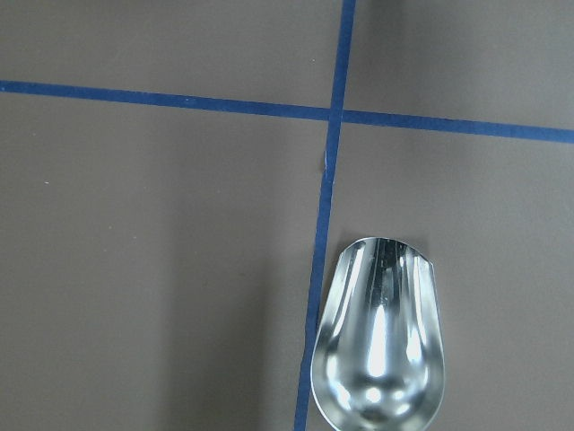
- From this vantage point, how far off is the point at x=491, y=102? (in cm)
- about 32.8 cm
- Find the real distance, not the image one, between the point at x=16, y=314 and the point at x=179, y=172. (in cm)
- about 20.0 cm
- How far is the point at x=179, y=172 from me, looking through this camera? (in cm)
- about 35.3 cm
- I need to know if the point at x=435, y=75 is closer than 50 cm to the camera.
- yep
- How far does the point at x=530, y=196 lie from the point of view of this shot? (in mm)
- about 331 mm
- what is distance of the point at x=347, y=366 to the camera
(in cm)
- about 33.2 cm
